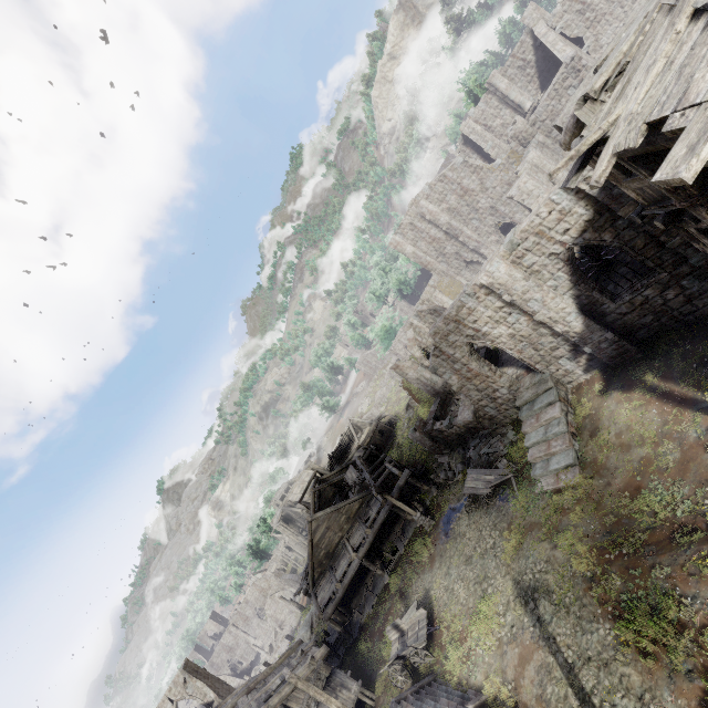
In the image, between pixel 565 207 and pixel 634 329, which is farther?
pixel 634 329

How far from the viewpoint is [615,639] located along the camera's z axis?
1023 cm

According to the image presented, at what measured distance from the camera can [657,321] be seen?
46.6 ft

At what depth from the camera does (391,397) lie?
65.6m

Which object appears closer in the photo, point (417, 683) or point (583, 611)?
point (583, 611)

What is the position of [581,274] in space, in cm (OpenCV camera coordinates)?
(929, -323, 1446)

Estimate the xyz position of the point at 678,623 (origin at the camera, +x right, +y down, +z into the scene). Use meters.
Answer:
(8.41, 6.97, 9.16)

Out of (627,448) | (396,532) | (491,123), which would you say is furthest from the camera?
(491,123)

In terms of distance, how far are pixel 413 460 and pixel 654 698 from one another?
24.7 meters

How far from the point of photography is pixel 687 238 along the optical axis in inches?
342

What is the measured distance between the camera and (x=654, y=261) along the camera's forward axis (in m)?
12.9

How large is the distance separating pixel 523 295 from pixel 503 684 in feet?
48.2

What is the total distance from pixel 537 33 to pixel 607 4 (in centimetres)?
454

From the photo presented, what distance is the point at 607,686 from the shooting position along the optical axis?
32.0 feet

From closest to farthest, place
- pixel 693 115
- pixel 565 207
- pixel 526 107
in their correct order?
pixel 693 115 < pixel 565 207 < pixel 526 107

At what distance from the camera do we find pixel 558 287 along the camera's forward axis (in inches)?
589

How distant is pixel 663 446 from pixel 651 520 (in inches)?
106

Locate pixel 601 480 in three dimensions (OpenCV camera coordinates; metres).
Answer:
(9.91, 5.08, 14.20)

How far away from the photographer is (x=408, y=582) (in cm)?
2219

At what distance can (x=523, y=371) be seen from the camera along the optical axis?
20625mm

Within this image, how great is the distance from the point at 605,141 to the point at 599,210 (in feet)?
26.4

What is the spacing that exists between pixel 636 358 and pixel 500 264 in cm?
715

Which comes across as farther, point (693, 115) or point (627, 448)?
point (627, 448)
